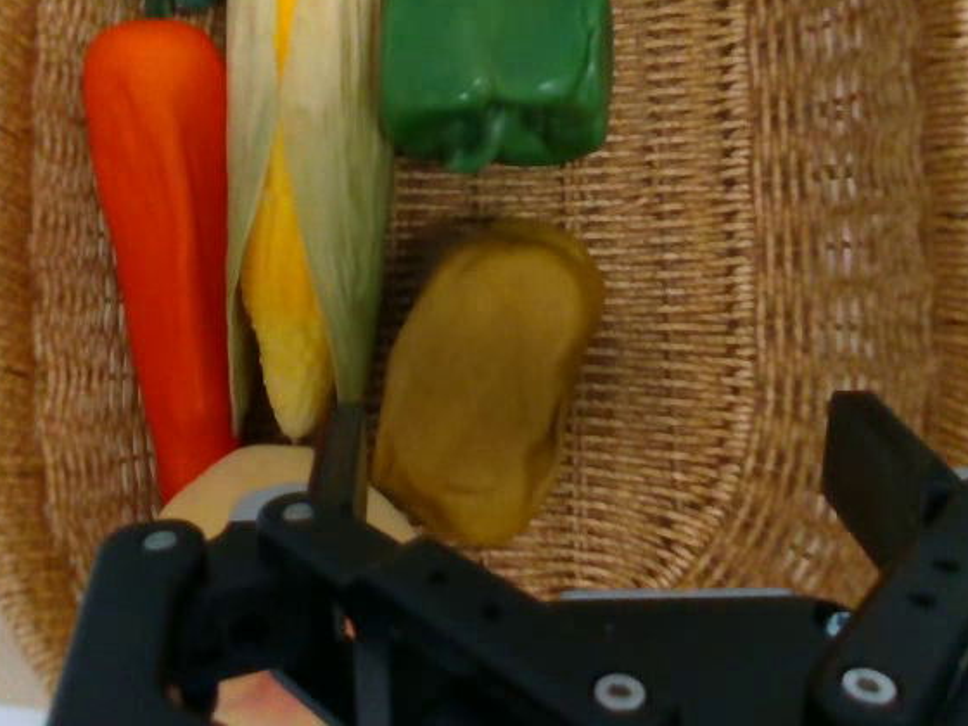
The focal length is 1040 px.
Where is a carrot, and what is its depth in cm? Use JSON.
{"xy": [154, 242], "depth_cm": 30.8}
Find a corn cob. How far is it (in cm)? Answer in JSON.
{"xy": [299, 154], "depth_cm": 29.8}
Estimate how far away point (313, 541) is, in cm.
12.9
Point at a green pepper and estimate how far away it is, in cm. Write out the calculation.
Position in the image: (496, 28)
Opposite edges: (381, 34), (611, 34)
Apparent size = 611 - 381 = 230 px
Actual size ≈ 6.2 cm
Depth = focal length × actual size / apparent size = 1040 × 6.2 / 230 = 28.0 cm
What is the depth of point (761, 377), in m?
0.32
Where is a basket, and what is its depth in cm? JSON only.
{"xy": [735, 242], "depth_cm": 31.9}
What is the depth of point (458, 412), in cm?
28.2
